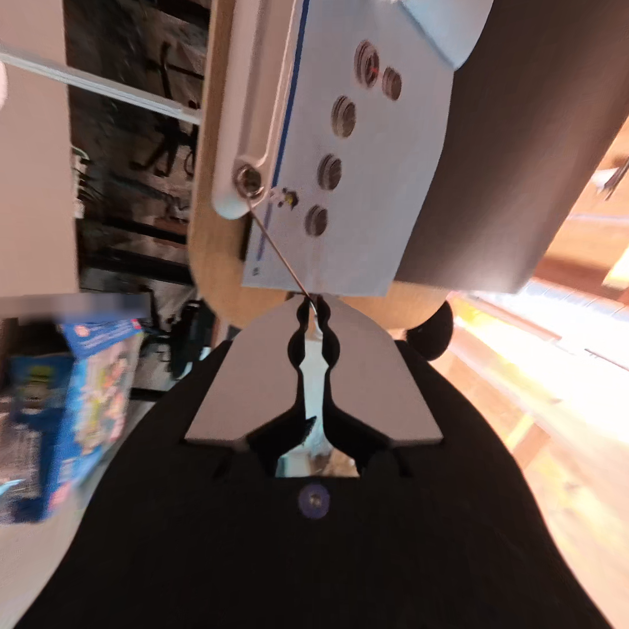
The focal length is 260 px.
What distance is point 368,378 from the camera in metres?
0.080

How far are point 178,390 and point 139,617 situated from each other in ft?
0.152

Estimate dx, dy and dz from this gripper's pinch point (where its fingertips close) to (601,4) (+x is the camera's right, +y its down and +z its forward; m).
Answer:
(0.202, -0.209, 0.041)

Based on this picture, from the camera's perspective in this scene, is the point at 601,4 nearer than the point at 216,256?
No

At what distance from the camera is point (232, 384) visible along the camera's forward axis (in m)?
0.078

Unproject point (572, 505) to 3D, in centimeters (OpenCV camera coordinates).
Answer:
(179.3, 132.4, 183.1)

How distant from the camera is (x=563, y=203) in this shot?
1.043ft

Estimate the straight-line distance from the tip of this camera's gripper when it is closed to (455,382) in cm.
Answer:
342.5

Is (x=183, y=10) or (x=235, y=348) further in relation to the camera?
(x=183, y=10)

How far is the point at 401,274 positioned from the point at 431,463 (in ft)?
0.523

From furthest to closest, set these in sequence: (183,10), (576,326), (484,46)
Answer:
(576,326) → (183,10) → (484,46)

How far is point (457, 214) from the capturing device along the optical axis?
0.203 metres

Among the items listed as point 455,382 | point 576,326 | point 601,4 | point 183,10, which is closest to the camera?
point 601,4

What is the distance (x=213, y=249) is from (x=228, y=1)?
0.274 ft

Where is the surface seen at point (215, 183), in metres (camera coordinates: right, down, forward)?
(-0.038, -0.050, 0.102)

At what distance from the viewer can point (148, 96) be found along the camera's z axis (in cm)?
11.6

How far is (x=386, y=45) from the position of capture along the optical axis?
11.4cm

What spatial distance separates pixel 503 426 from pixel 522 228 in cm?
278.8

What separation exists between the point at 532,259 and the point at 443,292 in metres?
0.196

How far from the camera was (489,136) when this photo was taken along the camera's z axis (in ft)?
0.596

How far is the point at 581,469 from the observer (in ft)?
5.848

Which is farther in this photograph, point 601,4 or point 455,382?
point 455,382

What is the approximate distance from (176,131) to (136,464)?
7.281 feet

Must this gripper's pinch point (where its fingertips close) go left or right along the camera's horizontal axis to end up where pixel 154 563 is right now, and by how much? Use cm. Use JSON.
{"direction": "left", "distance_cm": 2.5}

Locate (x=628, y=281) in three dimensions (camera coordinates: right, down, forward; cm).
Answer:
(193.1, -20.5, 162.5)

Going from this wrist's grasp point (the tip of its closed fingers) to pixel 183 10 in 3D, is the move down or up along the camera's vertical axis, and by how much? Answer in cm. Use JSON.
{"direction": "up", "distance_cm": 135.8}

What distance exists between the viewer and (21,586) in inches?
12.24
